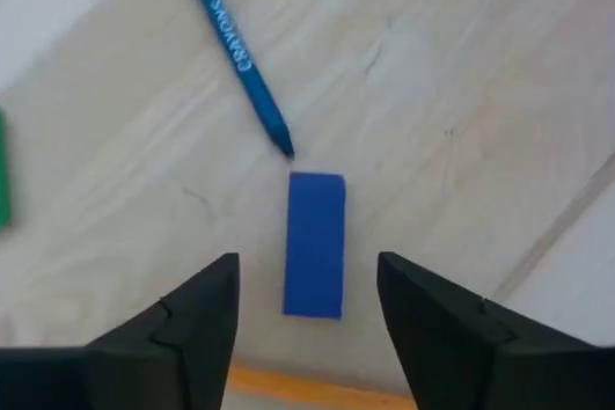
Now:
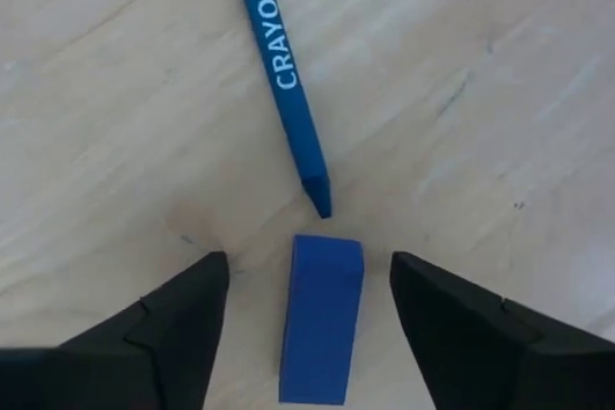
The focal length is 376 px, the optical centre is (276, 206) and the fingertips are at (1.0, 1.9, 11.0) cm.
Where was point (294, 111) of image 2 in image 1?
[253, 86]
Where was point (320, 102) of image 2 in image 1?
[274, 81]
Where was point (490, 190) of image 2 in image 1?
[420, 124]
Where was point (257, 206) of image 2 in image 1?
[239, 160]
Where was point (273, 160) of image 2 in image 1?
[246, 125]
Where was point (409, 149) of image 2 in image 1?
[348, 104]
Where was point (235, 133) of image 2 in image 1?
[216, 112]
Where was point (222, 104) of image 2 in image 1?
[205, 94]
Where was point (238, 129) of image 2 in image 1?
[217, 108]
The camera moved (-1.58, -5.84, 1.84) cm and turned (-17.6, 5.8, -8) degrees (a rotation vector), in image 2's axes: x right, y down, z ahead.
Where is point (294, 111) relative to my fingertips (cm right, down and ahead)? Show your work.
In image 1: (253, 86)
Lens distortion: small
With the camera's turn undone = (253, 86) rotated by (17.6, -5.8, 8) degrees = (236, -68)
Parallax in y = -68 − 111 = -179 px
Pixels from centre = -68 − 206 = -274 px
Depth = (focal length × move down − pixels from centre × move ahead) ÷ parallax = (376 × (-5.84) − (-274) × 1.84) ÷ (-179) = (-2195.84 − (-504.16)) ÷ (-179) = -1691.68 ÷ (-179) = 9.5 cm
Right of the camera = (x − centre x) × depth ÷ focal length = (294 − 276) × 9.5 ÷ 376 = 0.5 cm
Down from the camera = (y − centre y) × depth ÷ focal length = (111 − 206) × 9.5 ÷ 376 = -2.4 cm
Offset = (right, down, depth) − fingertips = (0.5, -2.4, 9.5) − (1.0, 1.9, 11.0) = (-0.5, -4.3, -1.5) cm
Between the fingers? no
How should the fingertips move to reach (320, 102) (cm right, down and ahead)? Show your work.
In image 1: (274, 81)
Lens distortion: small
With the camera's turn undone = (274, 81) rotated by (17.6, -5.8, 8) degrees = (262, -69)
Parallax in y = -69 − 102 = -171 px
Pixels from centre = -69 − 206 = -275 px
Depth = (focal length × move down − pixels from centre × move ahead) ÷ parallax = (376 × (-5.84) − (-275) × 1.84) ÷ (-171) = (-2195.84 − (-506)) ÷ (-171) = -1689.84 ÷ (-171) = 9.9 cm
Right of the camera = (x − centre x) × depth ÷ focal length = (320 − 276) × 9.9 ÷ 376 = 1.2 cm
Down from the camera = (y − centre y) × depth ÷ focal length = (102 − 206) × 9.9 ÷ 376 = -2.7 cm
Offset = (right, down, depth) − fingertips = (1.2, -2.7, 9.9) − (1.0, 1.9, 11.0) = (0.2, -4.6, -1.1) cm
Between the fingers? no
